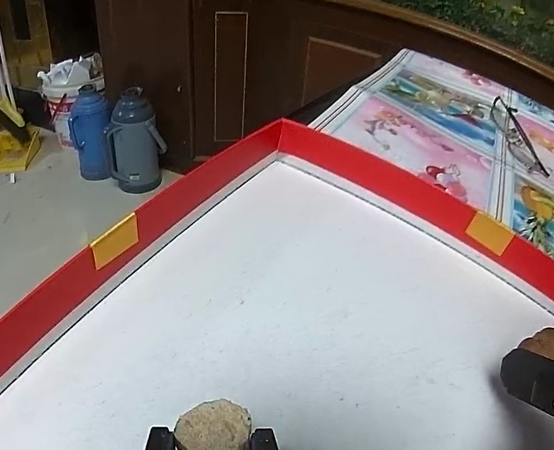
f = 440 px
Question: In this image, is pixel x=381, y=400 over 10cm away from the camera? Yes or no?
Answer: Yes

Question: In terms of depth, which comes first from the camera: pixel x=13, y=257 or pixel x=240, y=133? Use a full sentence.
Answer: Between pixel x=240, y=133 and pixel x=13, y=257, the nearer to the camera turns out to be pixel x=13, y=257.

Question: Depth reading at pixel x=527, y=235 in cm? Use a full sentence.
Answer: Seen from the camera, pixel x=527, y=235 lies at a depth of 27.0cm.

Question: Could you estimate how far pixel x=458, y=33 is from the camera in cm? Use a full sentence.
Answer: Looking through the camera, pixel x=458, y=33 is about 100.7cm away.

